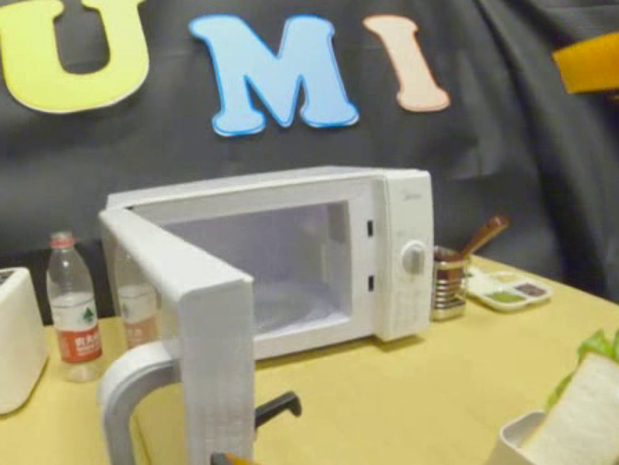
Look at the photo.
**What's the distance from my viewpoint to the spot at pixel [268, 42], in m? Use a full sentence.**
The distance from the camera to the spot at pixel [268, 42] is 0.96 metres.

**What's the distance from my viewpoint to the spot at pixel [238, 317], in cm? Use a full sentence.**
Along the camera's viewing axis, the spot at pixel [238, 317] is 18 centimetres out.

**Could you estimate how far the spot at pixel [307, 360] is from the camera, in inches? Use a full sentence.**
The spot at pixel [307, 360] is at a depth of 24 inches.

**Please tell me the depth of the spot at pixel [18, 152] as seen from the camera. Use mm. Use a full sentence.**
The camera sees the spot at pixel [18, 152] at a depth of 697 millimetres.

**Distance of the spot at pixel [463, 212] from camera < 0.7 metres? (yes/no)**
no

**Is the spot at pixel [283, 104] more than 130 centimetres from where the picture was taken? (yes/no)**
no

